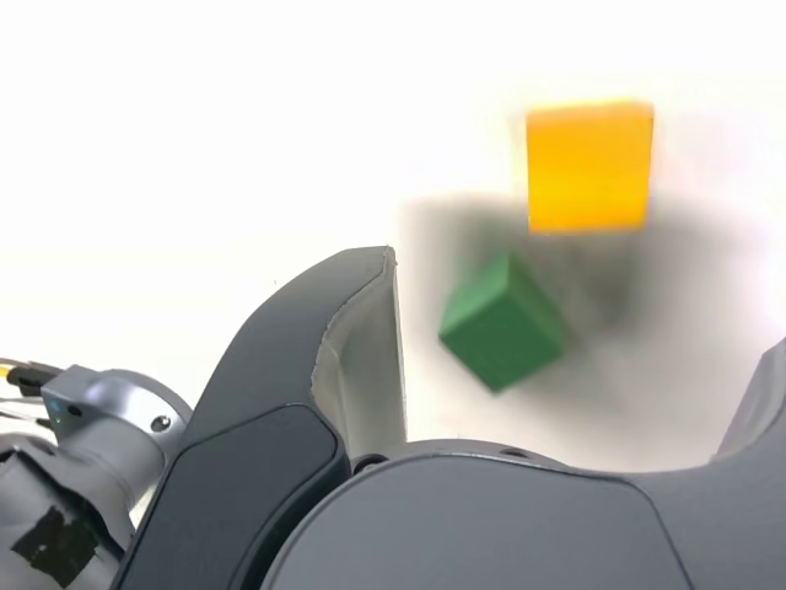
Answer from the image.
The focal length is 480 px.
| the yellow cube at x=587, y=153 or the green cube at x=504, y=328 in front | yellow cube |
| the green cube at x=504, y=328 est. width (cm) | 5 |
